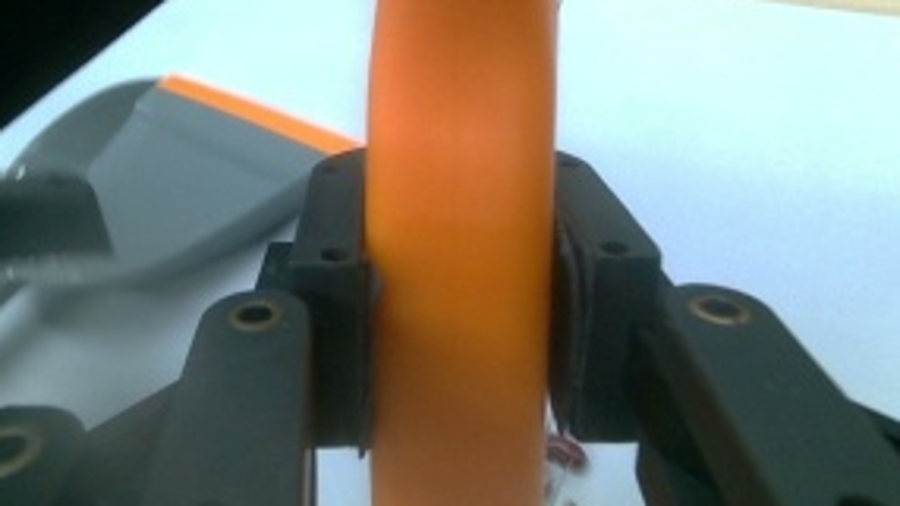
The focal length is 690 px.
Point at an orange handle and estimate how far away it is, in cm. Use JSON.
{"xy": [457, 177], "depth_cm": 7.9}
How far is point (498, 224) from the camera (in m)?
0.080
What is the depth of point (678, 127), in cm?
28.7
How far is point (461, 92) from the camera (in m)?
0.078
